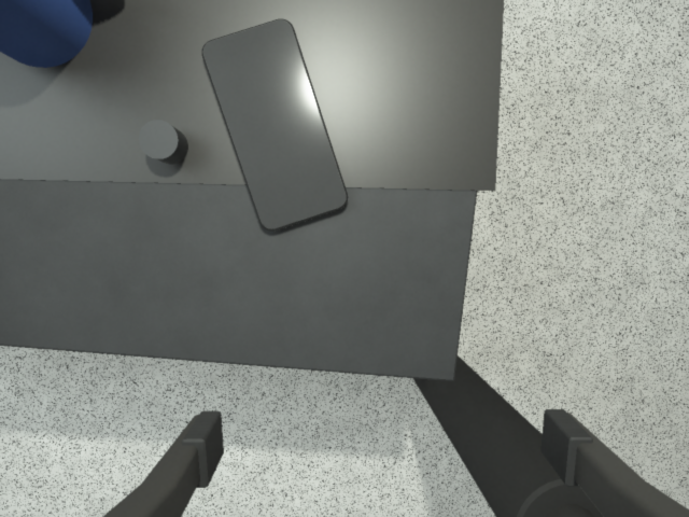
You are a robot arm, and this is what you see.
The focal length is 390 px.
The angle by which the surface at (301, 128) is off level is 0°.
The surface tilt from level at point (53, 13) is 90°.
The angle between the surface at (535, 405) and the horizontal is 0°.
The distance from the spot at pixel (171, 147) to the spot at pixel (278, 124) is 0.080 meters.
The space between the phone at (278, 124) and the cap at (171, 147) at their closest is 0.033 meters.
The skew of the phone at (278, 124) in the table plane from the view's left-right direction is 72°.
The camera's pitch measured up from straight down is 5°.
